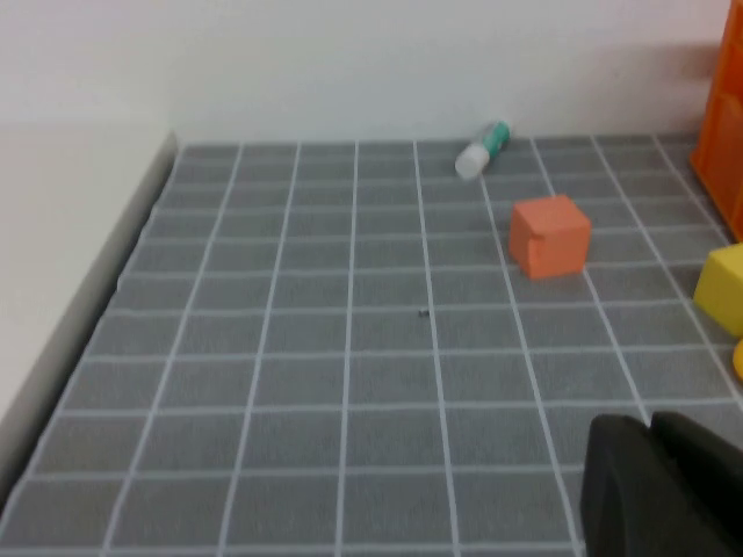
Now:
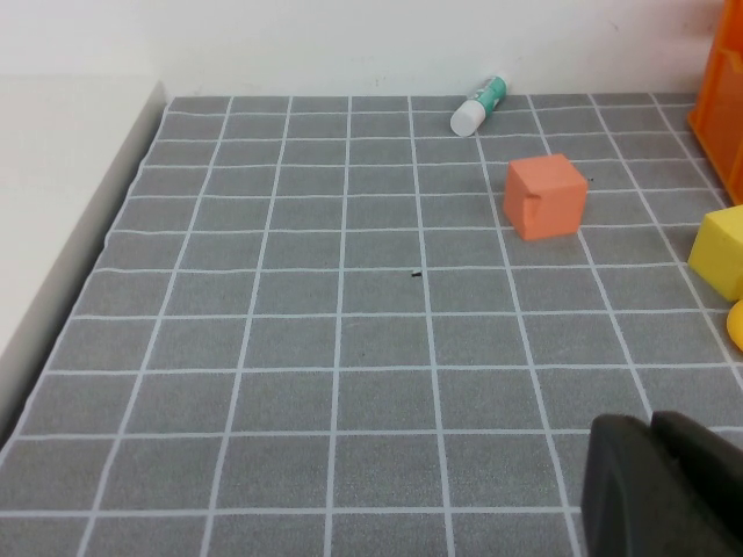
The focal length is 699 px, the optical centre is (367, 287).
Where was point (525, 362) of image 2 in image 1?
[533, 399]
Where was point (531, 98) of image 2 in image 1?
[534, 141]
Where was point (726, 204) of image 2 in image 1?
[729, 241]
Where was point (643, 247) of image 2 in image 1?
[648, 285]
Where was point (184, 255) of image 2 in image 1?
[194, 297]
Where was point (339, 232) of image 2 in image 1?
[347, 273]
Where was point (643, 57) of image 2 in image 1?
[643, 100]
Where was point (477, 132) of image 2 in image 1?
[482, 175]
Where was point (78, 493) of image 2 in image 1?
[89, 531]
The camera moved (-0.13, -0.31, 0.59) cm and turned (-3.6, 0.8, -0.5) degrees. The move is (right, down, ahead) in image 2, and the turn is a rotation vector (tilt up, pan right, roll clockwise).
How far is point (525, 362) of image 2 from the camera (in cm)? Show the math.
In image 1: (533, 399)
Lens distortion: small
Without the rotation = (533, 399) rotated by (3.6, -0.8, 0.5) degrees = (521, 355)
Parallax in y = 355 - 362 = -7 px, too small to triangulate
Depth by eye ≈ 35.8 cm
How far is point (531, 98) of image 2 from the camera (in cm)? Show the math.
In image 1: (534, 141)
Lens distortion: small
Without the rotation = (534, 141) rotated by (3.6, -0.8, 0.5) degrees = (528, 97)
Parallax in x = 528 - 531 = -3 px, too small to triangulate
Depth by eye ≈ 57.5 cm
